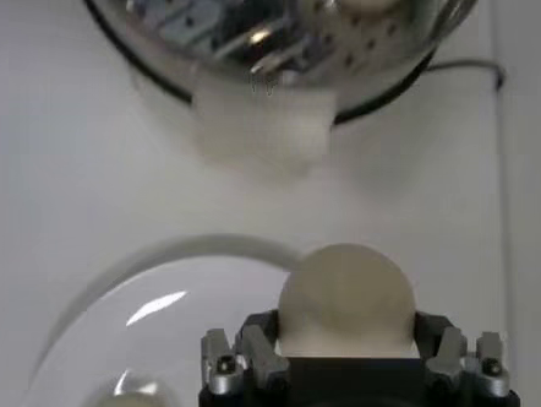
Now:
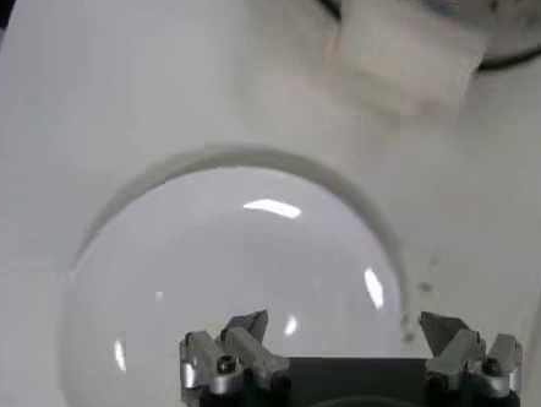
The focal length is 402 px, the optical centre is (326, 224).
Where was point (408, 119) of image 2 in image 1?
[323, 172]
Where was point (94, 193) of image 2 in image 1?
[42, 318]
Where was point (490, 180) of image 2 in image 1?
[417, 206]
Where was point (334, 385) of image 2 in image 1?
on the gripper
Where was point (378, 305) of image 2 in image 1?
hidden
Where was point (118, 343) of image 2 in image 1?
out of view
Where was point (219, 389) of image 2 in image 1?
on the gripper
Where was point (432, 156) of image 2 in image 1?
[355, 198]
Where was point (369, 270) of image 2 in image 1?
hidden
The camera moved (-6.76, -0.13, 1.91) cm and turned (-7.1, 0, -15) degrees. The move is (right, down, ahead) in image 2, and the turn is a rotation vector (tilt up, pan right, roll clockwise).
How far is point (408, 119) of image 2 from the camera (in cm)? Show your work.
Match in image 1: (323, 172)
Lens distortion: small
Corrected for the turn = (323, 172) rotated by (7.1, 0, 15) degrees = (343, 122)
Disparity in x = 343 - 408 = -65 px
Pixels from centre = 343 - 326 = 17 px
Depth = (focal length · move right - pixels from centre · move ahead) / disparity = (402 · (-6.76) - 17 · 1.91) / (-65) = (-2717.52 - 32.47) / (-65) = -2749.99 / (-65) = 42.3 cm
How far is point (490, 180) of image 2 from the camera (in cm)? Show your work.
Match in image 1: (417, 206)
Lens distortion: small
Corrected for the turn = (417, 206) rotated by (7.1, 0, 15) degrees = (426, 181)
Disparity in x = 426 - 490 = -64 px
Pixels from centre = 426 - 326 = 100 px
Depth = (focal length · move right - pixels from centre · move ahead) / disparity = (402 · (-6.76) - 100 · 1.91) / (-64) = (-2717.52 - 191) / (-64) = -2908.52 / (-64) = 45.4 cm
